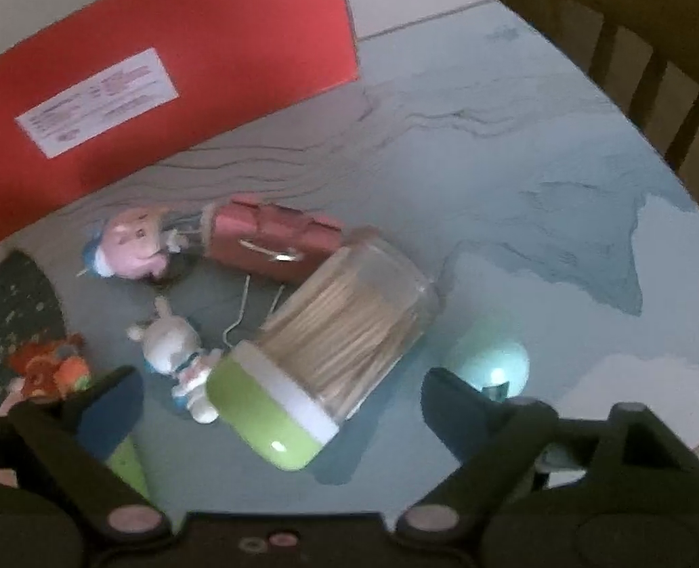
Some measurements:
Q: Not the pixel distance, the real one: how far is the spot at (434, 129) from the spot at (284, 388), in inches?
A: 6.5 in.
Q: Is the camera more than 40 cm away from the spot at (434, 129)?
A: No.
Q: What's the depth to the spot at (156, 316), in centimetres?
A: 20.8 cm.
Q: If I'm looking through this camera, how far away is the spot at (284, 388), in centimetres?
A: 15.0 cm.
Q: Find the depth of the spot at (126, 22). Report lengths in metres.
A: 0.190 m.
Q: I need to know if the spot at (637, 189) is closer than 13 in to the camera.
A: Yes.
